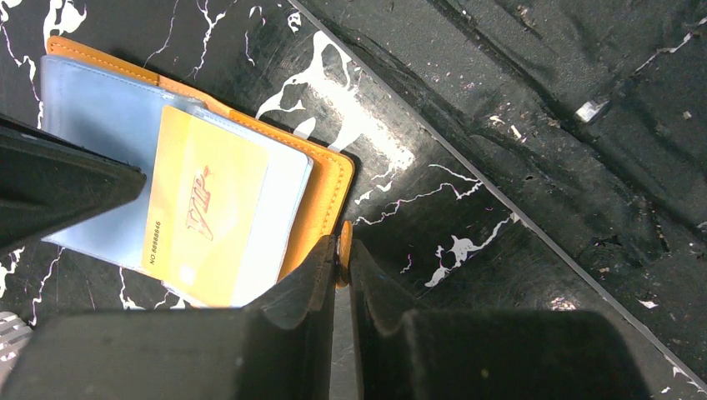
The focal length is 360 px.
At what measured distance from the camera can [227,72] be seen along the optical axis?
0.16 meters

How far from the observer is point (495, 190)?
136 millimetres

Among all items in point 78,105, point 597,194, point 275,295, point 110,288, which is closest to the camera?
point 275,295

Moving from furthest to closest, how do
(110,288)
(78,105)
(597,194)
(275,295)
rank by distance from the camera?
(110,288) → (78,105) → (597,194) → (275,295)

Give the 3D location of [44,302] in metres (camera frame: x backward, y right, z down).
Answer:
(-0.247, -0.210, 0.069)

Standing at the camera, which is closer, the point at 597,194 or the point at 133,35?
the point at 597,194

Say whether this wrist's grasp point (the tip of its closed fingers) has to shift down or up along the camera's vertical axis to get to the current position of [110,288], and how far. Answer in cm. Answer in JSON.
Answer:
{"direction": "down", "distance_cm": 3.4}

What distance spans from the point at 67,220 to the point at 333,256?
112 millimetres

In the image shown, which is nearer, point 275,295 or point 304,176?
point 275,295

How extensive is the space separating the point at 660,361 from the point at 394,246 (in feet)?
0.33

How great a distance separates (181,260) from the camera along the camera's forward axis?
0.17 meters

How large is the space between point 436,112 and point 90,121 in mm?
152

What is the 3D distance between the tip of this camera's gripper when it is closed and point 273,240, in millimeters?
29

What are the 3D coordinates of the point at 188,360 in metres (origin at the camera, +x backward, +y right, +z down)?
(-0.031, -0.014, 0.013)

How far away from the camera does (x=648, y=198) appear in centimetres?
12.0

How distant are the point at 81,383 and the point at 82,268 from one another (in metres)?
0.24

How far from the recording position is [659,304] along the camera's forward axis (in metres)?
0.13

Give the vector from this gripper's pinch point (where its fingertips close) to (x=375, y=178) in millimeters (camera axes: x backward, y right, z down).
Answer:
(6, 14, -27)

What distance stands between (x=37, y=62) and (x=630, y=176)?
283 mm

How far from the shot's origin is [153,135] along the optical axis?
0.521 feet

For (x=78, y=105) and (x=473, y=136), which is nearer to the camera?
(x=473, y=136)

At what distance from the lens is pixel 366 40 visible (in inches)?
5.62

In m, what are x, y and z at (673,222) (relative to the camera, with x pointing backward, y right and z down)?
(-0.120, 0.110, 0.007)

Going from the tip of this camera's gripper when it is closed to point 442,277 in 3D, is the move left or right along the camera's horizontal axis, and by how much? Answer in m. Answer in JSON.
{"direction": "right", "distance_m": 0.040}

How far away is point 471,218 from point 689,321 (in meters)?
0.08

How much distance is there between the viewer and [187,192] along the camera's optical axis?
16.0 cm

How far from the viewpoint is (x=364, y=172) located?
0.14m
